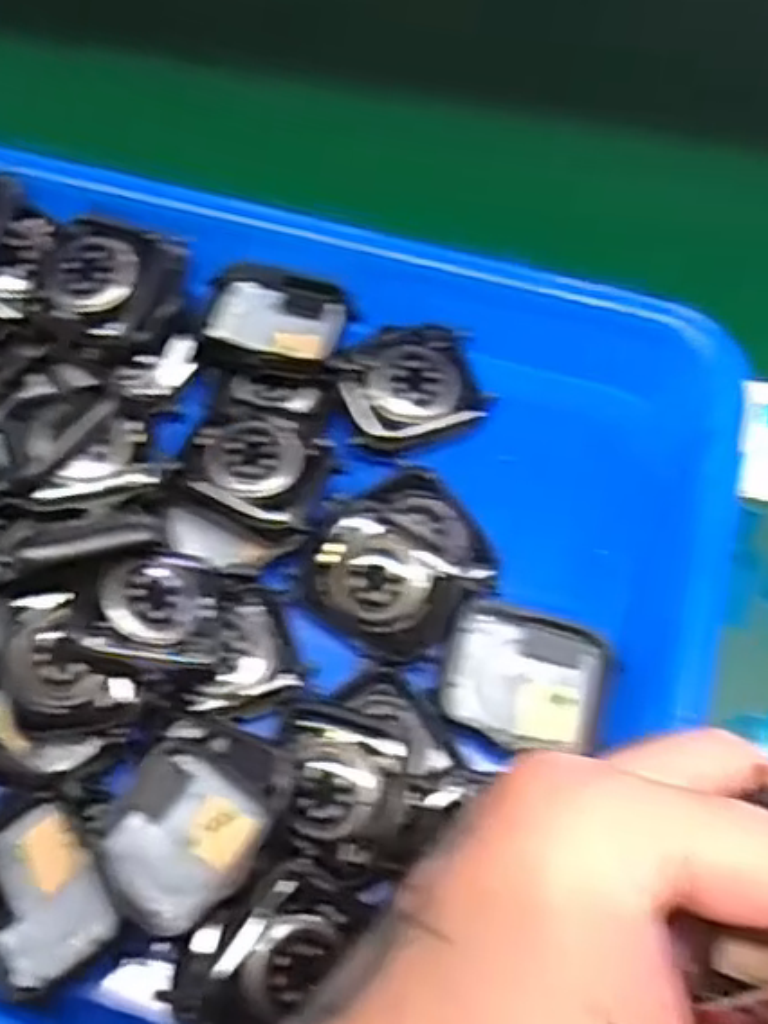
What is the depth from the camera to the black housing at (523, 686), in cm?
29.5
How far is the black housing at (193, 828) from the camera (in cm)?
27.3
